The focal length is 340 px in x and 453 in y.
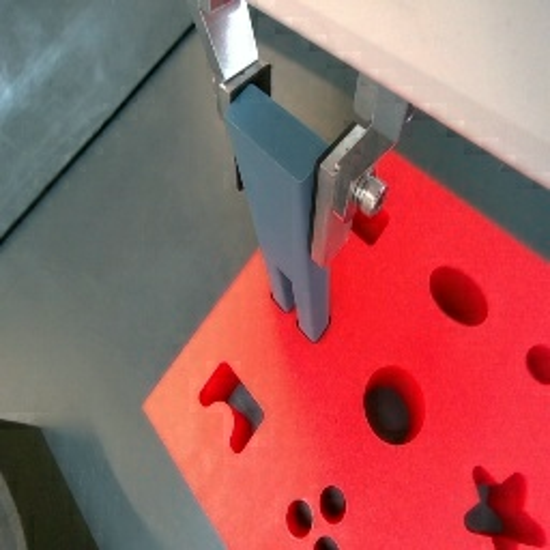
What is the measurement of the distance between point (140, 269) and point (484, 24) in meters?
0.31

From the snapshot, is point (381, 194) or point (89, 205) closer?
point (381, 194)

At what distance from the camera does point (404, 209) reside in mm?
239

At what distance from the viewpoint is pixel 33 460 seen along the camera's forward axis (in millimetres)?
258

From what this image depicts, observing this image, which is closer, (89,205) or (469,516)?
(469,516)

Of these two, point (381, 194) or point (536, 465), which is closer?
point (381, 194)

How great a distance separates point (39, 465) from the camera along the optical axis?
26.0 cm

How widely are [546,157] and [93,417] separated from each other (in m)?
0.32

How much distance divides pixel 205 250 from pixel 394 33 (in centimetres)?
26.2

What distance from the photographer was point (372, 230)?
0.27m

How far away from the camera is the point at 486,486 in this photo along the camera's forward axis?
0.22 metres

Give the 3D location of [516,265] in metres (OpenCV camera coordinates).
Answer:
(0.159, -0.005, 0.213)

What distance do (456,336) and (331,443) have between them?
0.09 metres

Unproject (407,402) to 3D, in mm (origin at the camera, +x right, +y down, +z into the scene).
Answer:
(96, 67, 231)

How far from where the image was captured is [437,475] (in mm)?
185

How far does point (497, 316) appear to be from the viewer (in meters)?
0.21

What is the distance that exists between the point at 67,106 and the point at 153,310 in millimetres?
222

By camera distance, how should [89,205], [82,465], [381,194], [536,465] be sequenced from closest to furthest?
1. [381,194]
2. [536,465]
3. [82,465]
4. [89,205]

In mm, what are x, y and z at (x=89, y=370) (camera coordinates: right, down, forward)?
(-161, 65, 299)

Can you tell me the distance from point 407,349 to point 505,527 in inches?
3.95

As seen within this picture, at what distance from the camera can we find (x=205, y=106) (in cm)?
37.5

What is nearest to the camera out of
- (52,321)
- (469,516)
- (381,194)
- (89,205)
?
(381,194)

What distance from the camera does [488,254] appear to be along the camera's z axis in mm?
219
